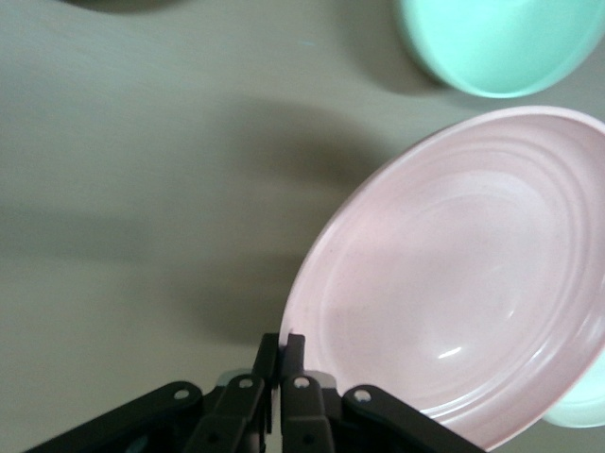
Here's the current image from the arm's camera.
* **the spot at pixel (320,17) depth value (inches):** 9.8
* **estimated depth of the spot at pixel (529,167) (inches):** 5.9
* **viewer distance to the spot at pixel (72,41) (inches):** 9.1
* **the spot at pixel (215,190) depth value (inches):** 10.8
* **the spot at pixel (148,347) ↔ the spot at pixel (319,90) distance (inches):** 9.8
* **spatial distance the spot at pixel (529,167) to the spot at pixel (320,17) (inches):** 6.9
* **viewer distance to the spot at pixel (137,325) (inches):** 11.8
